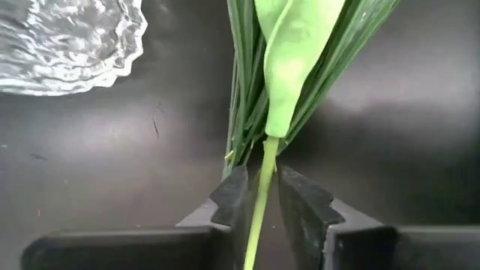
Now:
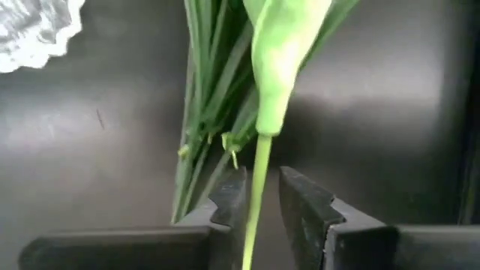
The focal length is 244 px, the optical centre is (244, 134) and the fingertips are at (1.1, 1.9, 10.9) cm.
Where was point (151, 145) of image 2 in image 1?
[200, 150]
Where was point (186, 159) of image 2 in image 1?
[231, 163]
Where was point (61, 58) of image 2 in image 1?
[127, 77]
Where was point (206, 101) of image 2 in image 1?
[250, 109]
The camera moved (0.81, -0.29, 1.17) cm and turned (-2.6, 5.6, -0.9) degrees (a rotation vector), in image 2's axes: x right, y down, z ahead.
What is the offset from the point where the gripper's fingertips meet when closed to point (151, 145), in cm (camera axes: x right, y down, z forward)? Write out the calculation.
Same point in image 1: (200, 150)
Lens distortion: small
Corrected for the turn = (200, 150) rotated by (2.6, -5.6, 0.9) degrees = (175, 138)
Shift in x = 175 − 151 = 24 px
Pixels from centre = 175 − 244 = -69 px
Depth = (focal length × move right − pixels from centre × move ahead) ÷ shift = (244 × 0.81 − (-69) × 1.17) ÷ 24 = (197.64 − (-80.73)) ÷ 24 = 278.37 ÷ 24 = 11.6 cm
Right of the camera = (x − centre x) × depth ÷ focal length = (151 − 244) × 11.6 ÷ 244 = -4.4 cm
Down from the camera = (y − centre y) × depth ÷ focal length = (145 − 134) × 11.6 ÷ 244 = 0.5 cm
From the fingertips = (right, down, depth) − fingertips = (-4.4, 0.5, 11.6) − (1.1, 1.9, 10.9) = (-5.5, -1.4, 0.7) cm
Between the fingers? no
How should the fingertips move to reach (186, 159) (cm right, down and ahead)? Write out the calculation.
Same point in image 1: (231, 163)
Lens distortion: small
Corrected for the turn = (231, 163) rotated by (2.6, -5.6, 0.9) degrees = (207, 152)
Shift in x = 207 − 186 = 21 px
Pixels from centre = 207 − 244 = -37 px
Depth = (focal length × move right − pixels from centre × move ahead) ÷ shift = (244 × 0.81 − (-37) × 1.17) ÷ 21 = (197.64 − (-43.29)) ÷ 21 = 240.93 ÷ 21 = 11.5 cm
Right of the camera = (x − centre x) × depth ÷ focal length = (186 − 244) × 11.5 ÷ 244 = -2.7 cm
Down from the camera = (y − centre y) × depth ÷ focal length = (159 − 134) × 11.5 ÷ 244 = 1.2 cm
From the fingertips = (right, down, depth) − fingertips = (-2.7, 1.2, 11.5) − (1.1, 1.9, 10.9) = (-3.8, -0.7, 0.6) cm
Between the fingers? maybe
